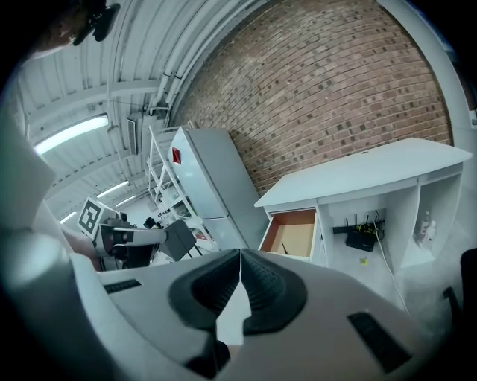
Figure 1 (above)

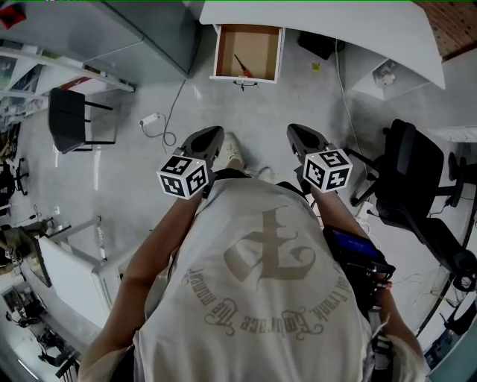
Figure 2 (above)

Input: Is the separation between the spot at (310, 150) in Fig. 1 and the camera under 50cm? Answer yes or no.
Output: no
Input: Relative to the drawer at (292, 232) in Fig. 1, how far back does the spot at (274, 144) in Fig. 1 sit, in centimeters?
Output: ~35.8cm
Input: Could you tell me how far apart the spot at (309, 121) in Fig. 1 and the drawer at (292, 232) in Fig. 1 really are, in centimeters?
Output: ~88.1cm
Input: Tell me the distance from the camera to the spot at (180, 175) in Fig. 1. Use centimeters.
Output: ~115.2cm
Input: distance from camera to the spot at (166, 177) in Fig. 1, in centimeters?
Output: ~166.6cm
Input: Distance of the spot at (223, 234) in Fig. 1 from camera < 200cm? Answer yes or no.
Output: yes
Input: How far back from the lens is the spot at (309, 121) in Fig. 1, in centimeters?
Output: ~75.4cm
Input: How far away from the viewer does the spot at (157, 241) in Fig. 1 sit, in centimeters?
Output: ~17.8cm
